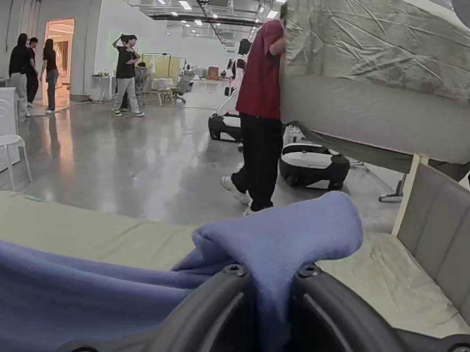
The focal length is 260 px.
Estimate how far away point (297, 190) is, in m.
2.60
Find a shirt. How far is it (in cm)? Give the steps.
Position in the image: (259, 89)
Opposite edges: (257, 116), (261, 26)
Size in pixels = √((261 − 257)² + (116 − 26)²) = 90 px
Real size ≈ 61.1 cm
Depth = focal length × real size ÷ size in pixels = 260 × 61.1 ÷ 90 = 176.5 cm
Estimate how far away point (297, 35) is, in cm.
121.4
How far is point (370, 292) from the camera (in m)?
0.71
